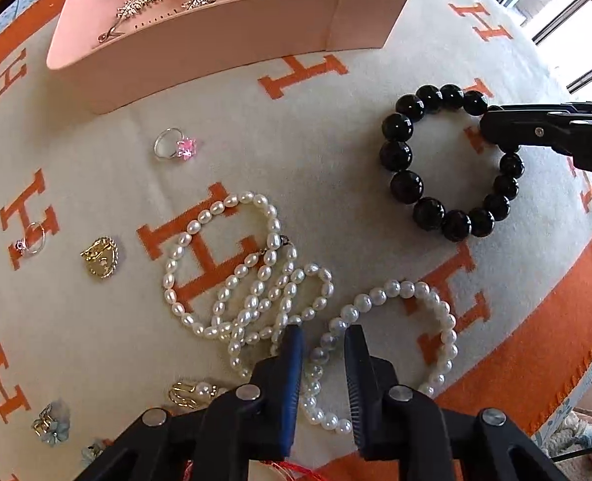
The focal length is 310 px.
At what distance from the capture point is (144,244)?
0.127 m

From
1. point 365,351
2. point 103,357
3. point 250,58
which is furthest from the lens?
point 250,58

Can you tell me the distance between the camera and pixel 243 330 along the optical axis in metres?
0.123

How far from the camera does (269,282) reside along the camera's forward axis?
5.02 inches

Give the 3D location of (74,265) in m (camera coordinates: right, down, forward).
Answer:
(-0.110, 0.010, 0.122)

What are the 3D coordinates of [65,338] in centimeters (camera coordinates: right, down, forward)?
(-11.9, 4.7, 11.7)

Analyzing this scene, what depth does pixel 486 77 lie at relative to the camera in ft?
0.508

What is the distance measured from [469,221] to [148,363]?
16.5 centimetres

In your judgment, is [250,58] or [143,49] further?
[250,58]

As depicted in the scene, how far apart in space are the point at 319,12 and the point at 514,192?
0.443 feet

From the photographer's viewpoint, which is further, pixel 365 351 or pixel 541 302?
pixel 541 302

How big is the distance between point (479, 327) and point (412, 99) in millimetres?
122

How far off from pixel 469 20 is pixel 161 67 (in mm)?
220

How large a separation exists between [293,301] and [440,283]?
2.77 inches

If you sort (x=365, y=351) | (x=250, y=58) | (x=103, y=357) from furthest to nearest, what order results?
(x=250, y=58) > (x=103, y=357) > (x=365, y=351)

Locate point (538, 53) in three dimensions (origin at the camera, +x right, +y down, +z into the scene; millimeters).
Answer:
(211, -175, 169)

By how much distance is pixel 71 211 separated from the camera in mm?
126

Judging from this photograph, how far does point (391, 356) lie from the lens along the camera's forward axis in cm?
12.8

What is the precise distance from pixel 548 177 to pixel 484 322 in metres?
0.112

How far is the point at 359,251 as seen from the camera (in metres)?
0.133

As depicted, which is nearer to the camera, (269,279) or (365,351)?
(365,351)

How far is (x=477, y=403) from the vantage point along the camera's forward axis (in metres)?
0.126

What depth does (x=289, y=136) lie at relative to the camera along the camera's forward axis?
0.451 ft
